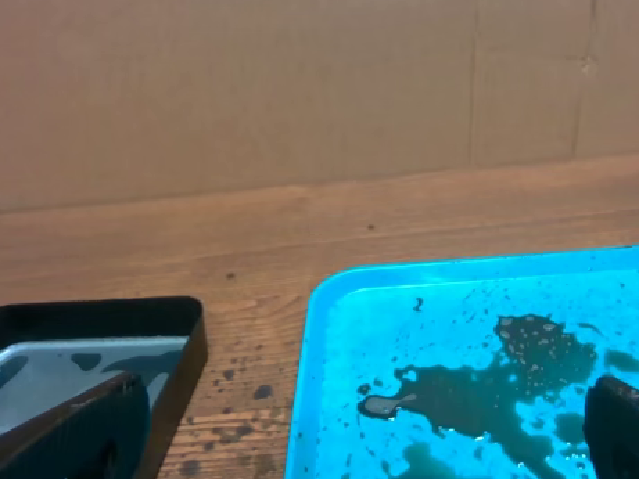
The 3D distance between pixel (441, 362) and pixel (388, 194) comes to 29 cm.
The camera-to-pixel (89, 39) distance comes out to 55 cm.
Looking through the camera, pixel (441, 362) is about 31 cm away.
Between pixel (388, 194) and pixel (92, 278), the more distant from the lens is pixel (388, 194).
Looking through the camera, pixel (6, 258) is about 55 cm away.
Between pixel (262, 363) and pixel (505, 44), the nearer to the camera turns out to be pixel (262, 363).
